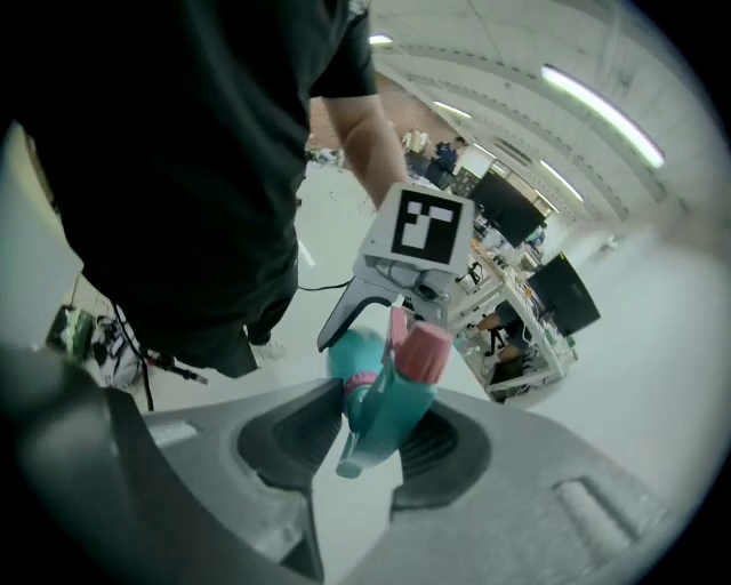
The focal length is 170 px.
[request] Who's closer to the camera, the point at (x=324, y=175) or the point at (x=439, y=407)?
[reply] the point at (x=439, y=407)
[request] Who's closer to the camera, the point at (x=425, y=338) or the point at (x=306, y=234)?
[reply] the point at (x=425, y=338)
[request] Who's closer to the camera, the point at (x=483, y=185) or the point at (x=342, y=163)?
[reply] the point at (x=483, y=185)
